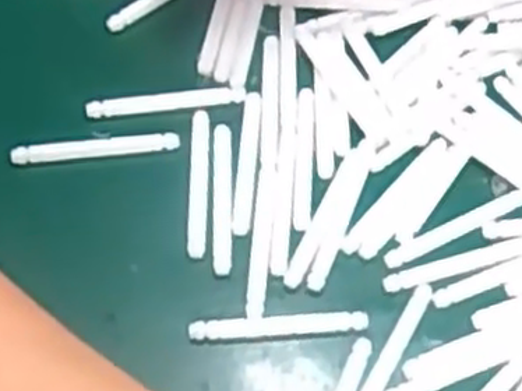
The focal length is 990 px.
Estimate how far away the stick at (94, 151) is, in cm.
35.5
